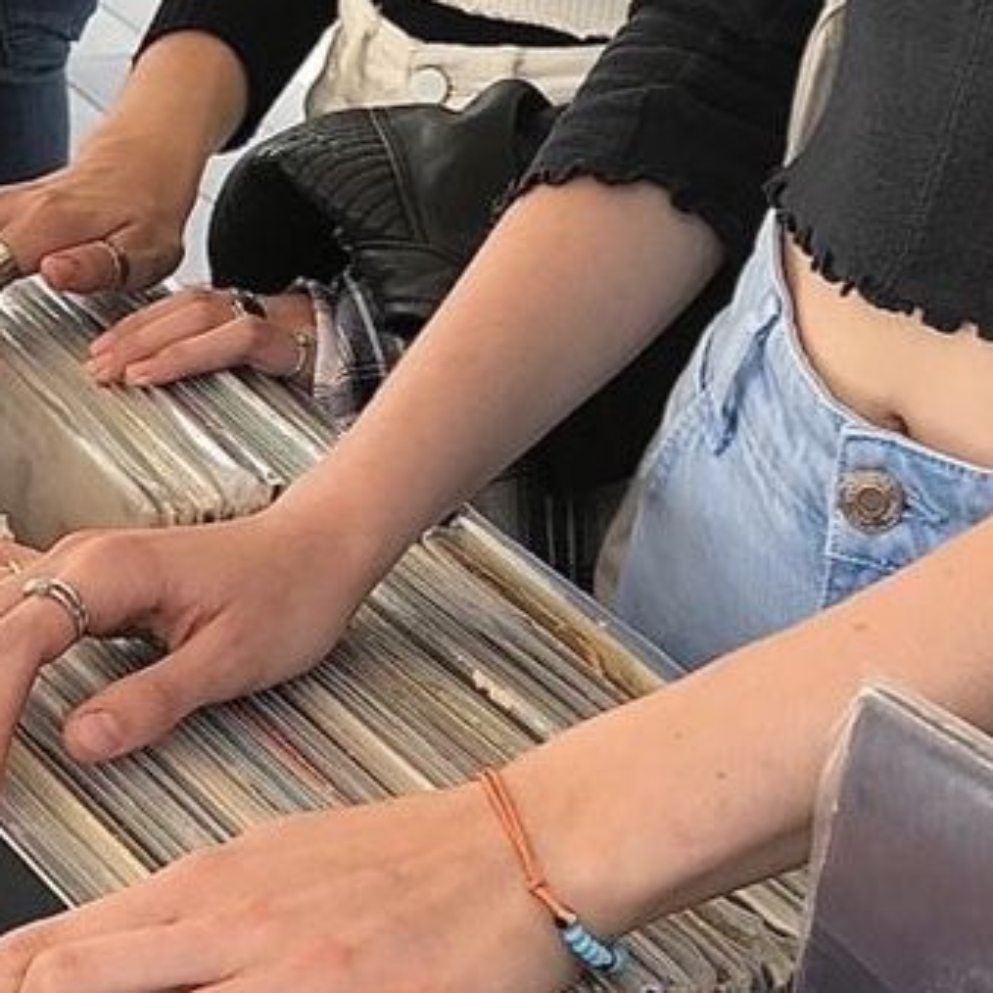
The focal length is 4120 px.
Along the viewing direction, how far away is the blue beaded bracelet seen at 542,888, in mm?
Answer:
The camera is 1034 mm from the blue beaded bracelet seen at 542,888.
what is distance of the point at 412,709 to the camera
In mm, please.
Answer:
Looks like 1185 mm.
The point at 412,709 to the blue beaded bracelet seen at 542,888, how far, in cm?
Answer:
Looks like 16.1 cm.
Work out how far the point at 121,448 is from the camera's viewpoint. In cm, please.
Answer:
134.5 cm, roughly.
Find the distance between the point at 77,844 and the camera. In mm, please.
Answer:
Close to 1097 mm.
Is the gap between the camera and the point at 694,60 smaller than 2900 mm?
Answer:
Yes.
